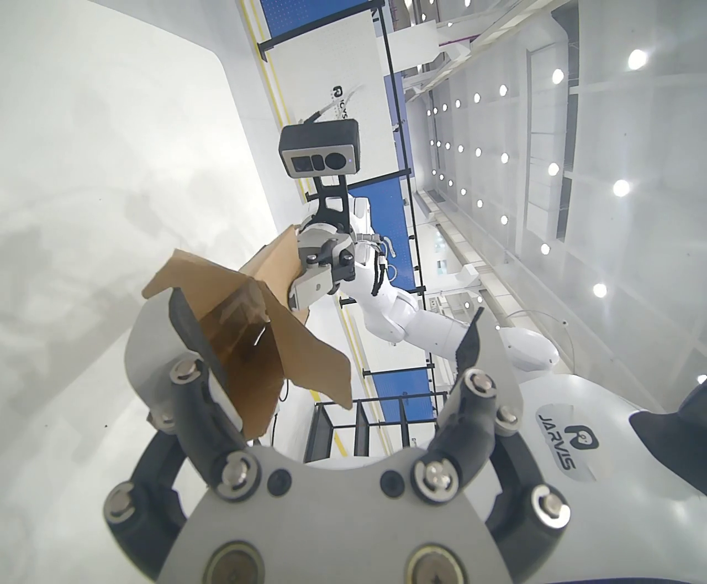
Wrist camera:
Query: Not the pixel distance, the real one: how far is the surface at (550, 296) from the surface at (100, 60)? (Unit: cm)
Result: 552.2 cm
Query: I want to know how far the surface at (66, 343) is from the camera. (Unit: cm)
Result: 21.2 cm
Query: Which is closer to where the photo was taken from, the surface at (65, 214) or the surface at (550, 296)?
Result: the surface at (65, 214)
